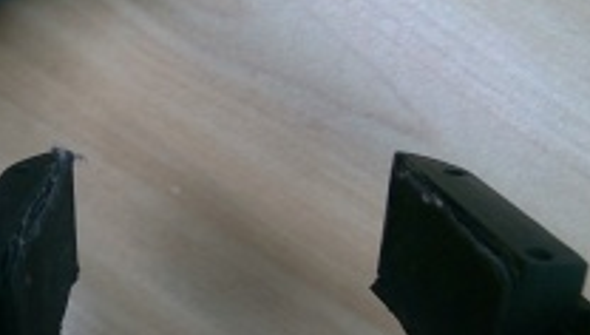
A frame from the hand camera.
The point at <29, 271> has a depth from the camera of 7.4cm.
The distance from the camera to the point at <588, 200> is 15.0cm.
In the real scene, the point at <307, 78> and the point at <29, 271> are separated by 8.0cm, point to point.
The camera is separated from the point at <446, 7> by 14.5cm.
